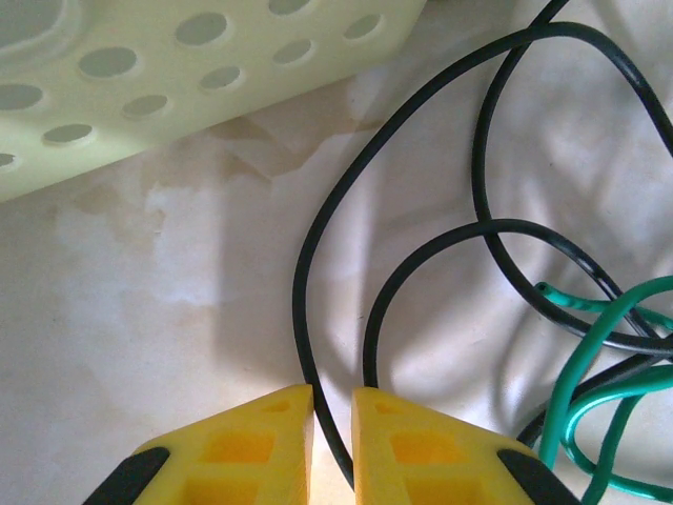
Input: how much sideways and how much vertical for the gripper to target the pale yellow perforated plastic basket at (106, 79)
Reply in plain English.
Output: Translate 3.5 cm to the left and 6.9 cm up.
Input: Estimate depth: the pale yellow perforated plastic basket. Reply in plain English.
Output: Approximately 6.4 cm.
